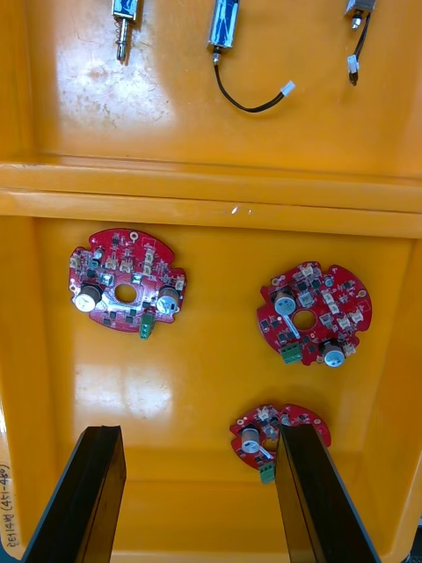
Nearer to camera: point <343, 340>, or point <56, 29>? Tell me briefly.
Between point <343, 340> and point <56, 29>, the one more in the foreground is point <56, 29>.

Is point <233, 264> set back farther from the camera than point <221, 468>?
No

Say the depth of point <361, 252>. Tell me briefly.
Point <361, 252> sits 0.278 m from the camera.

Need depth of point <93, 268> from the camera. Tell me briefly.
Point <93, 268> is at a depth of 0.267 m.

